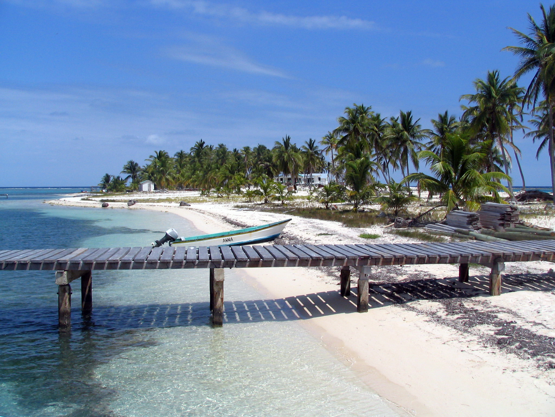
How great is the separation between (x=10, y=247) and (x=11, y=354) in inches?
607

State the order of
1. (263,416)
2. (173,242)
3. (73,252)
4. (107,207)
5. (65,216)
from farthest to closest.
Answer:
1. (107,207)
2. (65,216)
3. (173,242)
4. (73,252)
5. (263,416)

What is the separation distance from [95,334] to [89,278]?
168 cm

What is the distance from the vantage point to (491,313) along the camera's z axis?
7578 millimetres

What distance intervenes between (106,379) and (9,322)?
4.26m

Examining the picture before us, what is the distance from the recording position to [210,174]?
2638 inches

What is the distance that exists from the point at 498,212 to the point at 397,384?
12195mm

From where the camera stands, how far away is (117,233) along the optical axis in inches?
1005

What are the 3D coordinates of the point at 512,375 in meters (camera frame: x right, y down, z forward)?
(3.27, 2.32, 5.45)

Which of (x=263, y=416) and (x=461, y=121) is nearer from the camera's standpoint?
(x=263, y=416)

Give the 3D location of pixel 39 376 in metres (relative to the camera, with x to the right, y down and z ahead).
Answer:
(-3.84, 2.70, 6.30)

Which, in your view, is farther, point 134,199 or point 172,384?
point 134,199

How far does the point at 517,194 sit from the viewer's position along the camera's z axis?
40.1 metres

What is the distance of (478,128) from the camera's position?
3216 cm

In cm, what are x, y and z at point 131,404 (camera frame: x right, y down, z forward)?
(-204, 274, 548)

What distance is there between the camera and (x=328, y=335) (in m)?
7.43

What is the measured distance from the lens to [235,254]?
8258mm

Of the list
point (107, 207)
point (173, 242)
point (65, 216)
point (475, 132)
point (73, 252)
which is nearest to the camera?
point (73, 252)

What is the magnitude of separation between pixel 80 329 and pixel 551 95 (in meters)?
28.6

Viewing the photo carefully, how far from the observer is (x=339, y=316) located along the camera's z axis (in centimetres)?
822

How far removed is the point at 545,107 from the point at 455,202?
24275 mm

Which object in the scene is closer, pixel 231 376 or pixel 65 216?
pixel 231 376

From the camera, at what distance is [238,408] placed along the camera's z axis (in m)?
5.27
